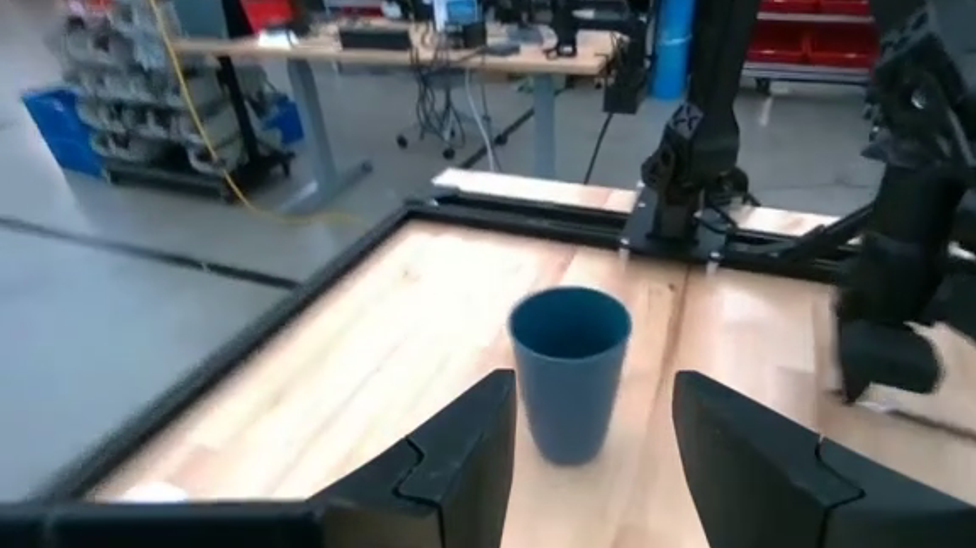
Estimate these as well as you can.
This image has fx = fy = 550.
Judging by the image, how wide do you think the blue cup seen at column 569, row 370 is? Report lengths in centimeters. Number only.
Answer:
7.3
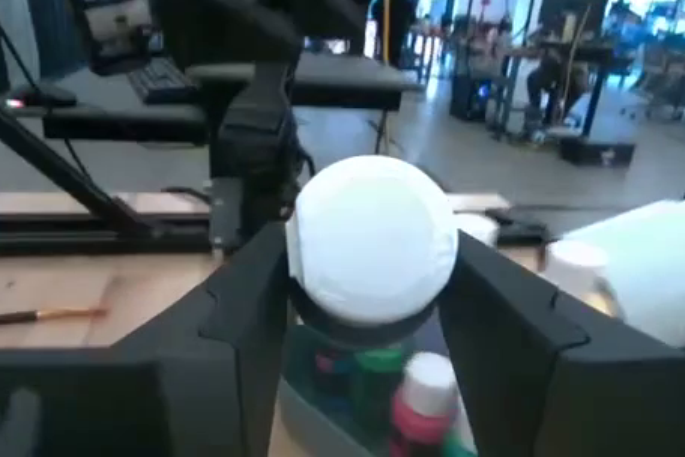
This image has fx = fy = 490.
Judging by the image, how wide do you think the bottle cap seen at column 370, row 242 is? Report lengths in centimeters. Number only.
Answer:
3.0
